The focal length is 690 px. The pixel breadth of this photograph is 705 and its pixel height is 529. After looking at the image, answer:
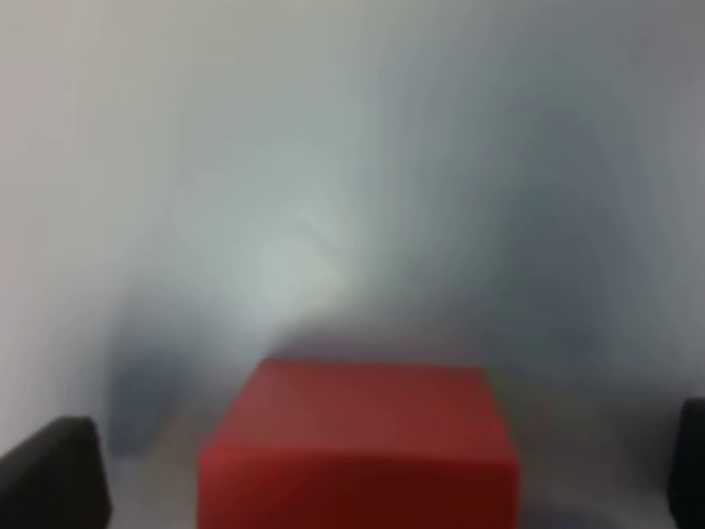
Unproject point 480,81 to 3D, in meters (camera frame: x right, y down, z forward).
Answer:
(0.025, -0.035, 0.134)

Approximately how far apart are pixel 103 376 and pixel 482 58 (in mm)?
98

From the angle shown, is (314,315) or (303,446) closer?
(303,446)

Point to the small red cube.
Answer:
(357,457)

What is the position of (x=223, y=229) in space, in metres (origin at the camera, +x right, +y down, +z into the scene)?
(-0.026, -0.007, 0.140)

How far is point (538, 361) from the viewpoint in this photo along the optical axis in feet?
0.455

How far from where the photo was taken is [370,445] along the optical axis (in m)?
0.098

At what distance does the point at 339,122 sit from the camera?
5.37 inches

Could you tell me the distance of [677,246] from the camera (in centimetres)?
13.6

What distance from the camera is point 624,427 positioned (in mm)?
138

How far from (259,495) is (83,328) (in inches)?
2.57

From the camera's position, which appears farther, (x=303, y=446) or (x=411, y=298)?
(x=411, y=298)

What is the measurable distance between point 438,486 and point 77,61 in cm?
10.5

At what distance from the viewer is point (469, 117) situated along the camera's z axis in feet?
0.444

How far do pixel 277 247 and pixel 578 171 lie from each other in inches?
2.40

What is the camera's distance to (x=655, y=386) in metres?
0.137

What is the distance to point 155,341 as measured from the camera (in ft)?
0.466
